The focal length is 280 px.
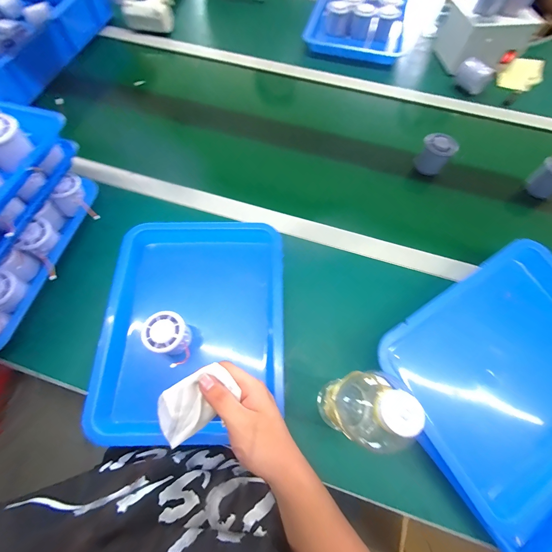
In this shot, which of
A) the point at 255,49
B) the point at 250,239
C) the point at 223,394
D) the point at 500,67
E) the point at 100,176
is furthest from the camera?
the point at 255,49

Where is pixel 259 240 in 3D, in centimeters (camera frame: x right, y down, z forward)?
(-2.9, -6.3, 50.3)

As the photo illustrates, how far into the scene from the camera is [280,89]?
1358mm

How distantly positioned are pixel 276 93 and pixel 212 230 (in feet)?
3.935

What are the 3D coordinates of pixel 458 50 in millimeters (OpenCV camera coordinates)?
(427, -526, 655)

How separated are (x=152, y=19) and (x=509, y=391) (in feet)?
3.579

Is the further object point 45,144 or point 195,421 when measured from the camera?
point 45,144

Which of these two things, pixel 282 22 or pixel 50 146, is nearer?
pixel 50 146

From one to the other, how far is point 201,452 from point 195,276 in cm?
27.3

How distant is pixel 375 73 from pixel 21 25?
0.942 metres

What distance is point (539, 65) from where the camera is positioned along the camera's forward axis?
0.675 m

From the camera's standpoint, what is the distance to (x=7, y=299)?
16.48 inches

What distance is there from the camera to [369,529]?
2.977ft

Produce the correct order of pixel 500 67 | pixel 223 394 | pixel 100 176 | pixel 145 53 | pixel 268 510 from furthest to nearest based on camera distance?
1. pixel 145 53
2. pixel 500 67
3. pixel 100 176
4. pixel 268 510
5. pixel 223 394

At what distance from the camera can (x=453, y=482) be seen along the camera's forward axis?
1.176 feet

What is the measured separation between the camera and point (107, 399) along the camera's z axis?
15.79 inches

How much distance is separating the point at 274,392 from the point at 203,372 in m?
0.123

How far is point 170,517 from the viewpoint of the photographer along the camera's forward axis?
28.5cm

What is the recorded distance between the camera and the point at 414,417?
7.88 inches

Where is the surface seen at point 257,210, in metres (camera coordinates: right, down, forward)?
(-0.036, -0.126, 0.541)

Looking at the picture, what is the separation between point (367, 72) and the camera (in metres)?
0.782

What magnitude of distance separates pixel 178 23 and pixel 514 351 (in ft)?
3.436
